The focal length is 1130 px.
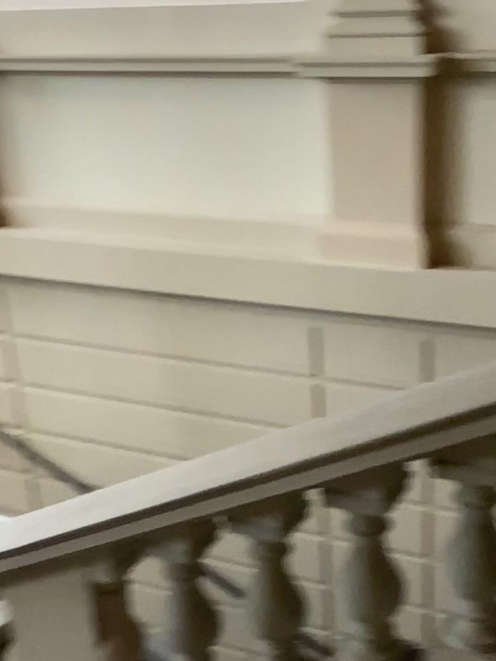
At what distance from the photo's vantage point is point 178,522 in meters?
2.99

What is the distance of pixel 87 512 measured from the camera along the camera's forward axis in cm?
325

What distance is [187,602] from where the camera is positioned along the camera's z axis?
3182mm

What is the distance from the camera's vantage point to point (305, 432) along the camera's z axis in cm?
291

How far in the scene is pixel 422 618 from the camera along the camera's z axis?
2750mm

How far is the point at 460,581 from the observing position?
2.64 m

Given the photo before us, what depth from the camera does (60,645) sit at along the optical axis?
3.52 metres
